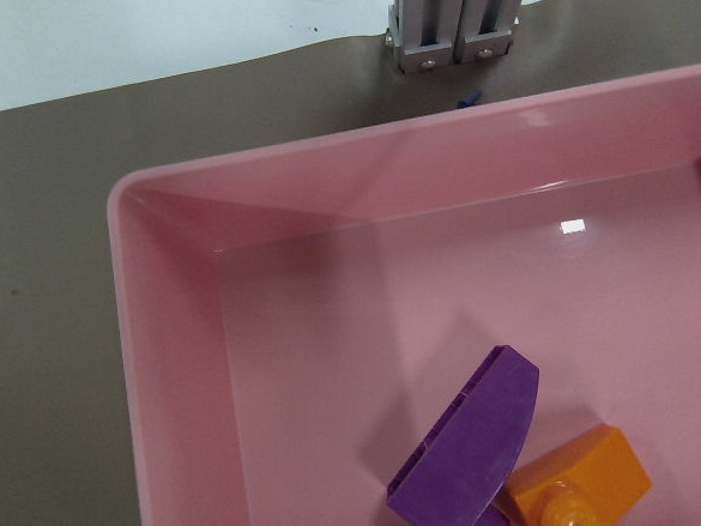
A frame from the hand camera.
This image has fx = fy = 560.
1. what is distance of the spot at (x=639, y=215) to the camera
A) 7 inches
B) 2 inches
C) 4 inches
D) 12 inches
D
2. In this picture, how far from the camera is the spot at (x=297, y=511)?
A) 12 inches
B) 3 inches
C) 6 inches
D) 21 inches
A
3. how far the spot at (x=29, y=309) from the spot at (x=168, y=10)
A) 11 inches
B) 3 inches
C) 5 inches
A
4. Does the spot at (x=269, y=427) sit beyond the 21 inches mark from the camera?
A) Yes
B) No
B
